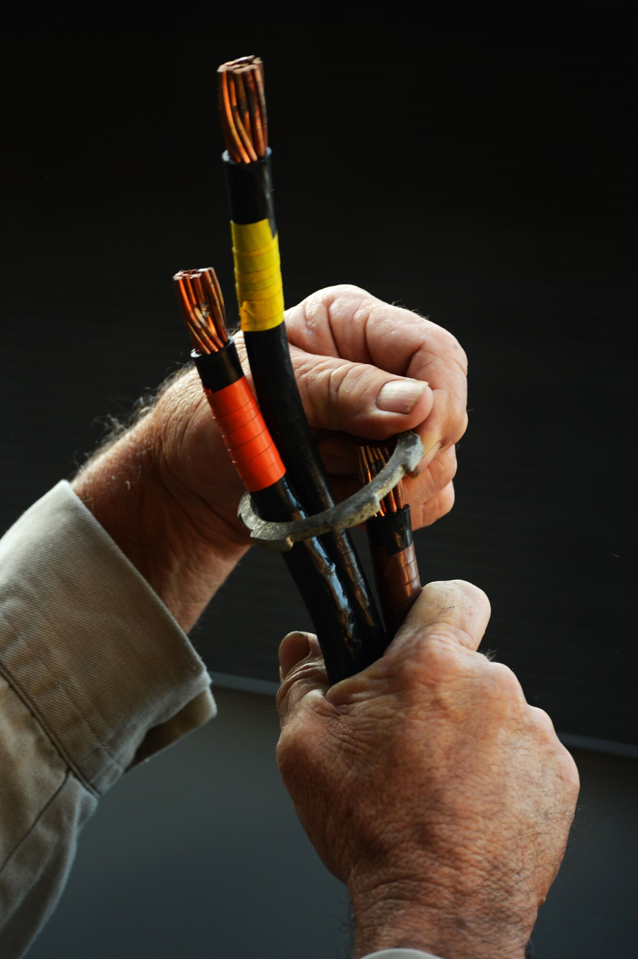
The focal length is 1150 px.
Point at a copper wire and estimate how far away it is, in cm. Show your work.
Location: (243, 108)
Endpoints: (239, 57), (247, 162)
Size in pixels = √((247 - 239)² + (162 - 57)²) = 105 px
Physical size ≈ 3.2 cm
Distance = focal length · physical size / size in pixels = 1150 · 3.2 / 105 = 35.0 cm
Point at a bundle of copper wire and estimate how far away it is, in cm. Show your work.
Location: (280, 382)
Endpoints: (222, 66), (347, 670)
Size in pixels = √((347 - 222)² + (670 - 66)²) = 617 px
Physical size ≈ 22.4 cm
Distance = focal length · physical size / size in pixels = 1150 · 22.4 / 617 = 41.8 cm
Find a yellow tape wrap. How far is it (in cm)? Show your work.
Location: (258, 275)
Endpoints: (252, 223), (263, 329)
Size in pixels = √((263 - 252)² + (329 - 223)²) = 107 px
Physical size ≈ 3.6 cm
Distance = focal length · physical size / size in pixels = 1150 · 3.6 / 107 = 38.7 cm
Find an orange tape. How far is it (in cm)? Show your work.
Location: (246, 435)
Endpoints: (225, 386), (267, 485)
Size in pixels = √((267 - 225)² + (485 - 386)²) = 108 px
Physical size ≈ 3.8 cm
Distance = focal length · physical size / size in pixels = 1150 · 3.8 / 108 = 40.5 cm
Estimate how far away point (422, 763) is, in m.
0.437
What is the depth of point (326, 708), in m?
0.469
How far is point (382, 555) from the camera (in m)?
0.473
